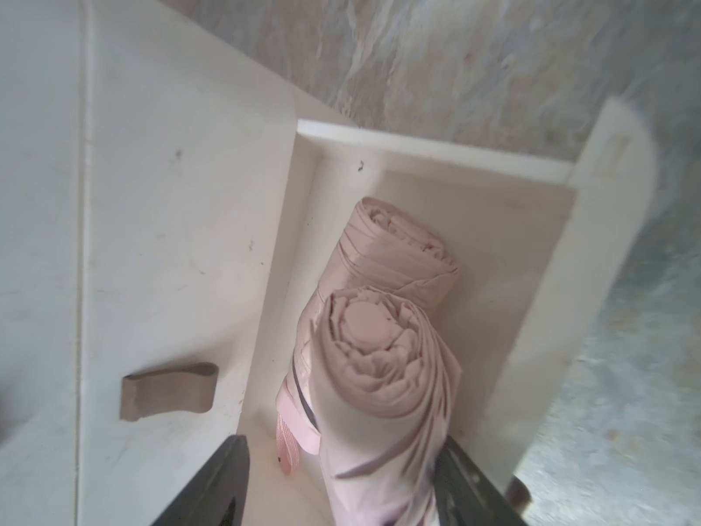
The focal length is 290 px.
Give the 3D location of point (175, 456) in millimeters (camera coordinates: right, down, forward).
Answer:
(-94, 96, 149)

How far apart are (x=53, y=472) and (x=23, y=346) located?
57 millimetres

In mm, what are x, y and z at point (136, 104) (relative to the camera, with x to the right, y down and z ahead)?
(-68, -47, 93)

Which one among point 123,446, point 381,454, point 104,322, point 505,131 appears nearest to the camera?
point 381,454

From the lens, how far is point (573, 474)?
144 mm

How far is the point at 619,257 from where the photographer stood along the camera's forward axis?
7.5cm

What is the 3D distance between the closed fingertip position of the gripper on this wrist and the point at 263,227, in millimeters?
96

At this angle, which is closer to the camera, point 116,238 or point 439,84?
point 116,238

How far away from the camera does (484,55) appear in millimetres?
163

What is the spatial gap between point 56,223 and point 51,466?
92 mm

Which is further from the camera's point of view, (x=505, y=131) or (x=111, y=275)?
(x=505, y=131)

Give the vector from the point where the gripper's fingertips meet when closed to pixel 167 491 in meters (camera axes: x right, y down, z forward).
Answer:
(-0.098, 0.064, 0.061)

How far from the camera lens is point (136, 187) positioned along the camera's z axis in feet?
0.33

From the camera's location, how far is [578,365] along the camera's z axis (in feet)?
0.47

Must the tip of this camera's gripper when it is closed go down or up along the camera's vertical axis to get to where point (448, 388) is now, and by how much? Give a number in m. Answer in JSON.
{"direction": "up", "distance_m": 0.018}

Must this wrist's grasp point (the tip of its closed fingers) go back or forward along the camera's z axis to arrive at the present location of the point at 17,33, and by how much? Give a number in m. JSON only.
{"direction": "back", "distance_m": 0.021}

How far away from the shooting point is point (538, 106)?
0.15 metres

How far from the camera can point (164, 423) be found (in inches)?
5.42

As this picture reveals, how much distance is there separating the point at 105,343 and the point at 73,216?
0.150 ft

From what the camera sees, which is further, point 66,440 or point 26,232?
point 66,440

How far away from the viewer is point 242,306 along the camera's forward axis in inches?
5.87

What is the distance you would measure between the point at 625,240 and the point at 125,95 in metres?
0.14

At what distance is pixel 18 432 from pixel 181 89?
0.12 meters

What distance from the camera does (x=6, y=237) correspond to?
80mm

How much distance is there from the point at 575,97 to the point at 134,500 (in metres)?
0.28

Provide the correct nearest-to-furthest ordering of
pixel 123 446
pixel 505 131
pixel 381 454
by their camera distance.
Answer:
pixel 381 454 < pixel 123 446 < pixel 505 131

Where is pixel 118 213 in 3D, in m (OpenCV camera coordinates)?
(-0.079, -0.016, 0.098)
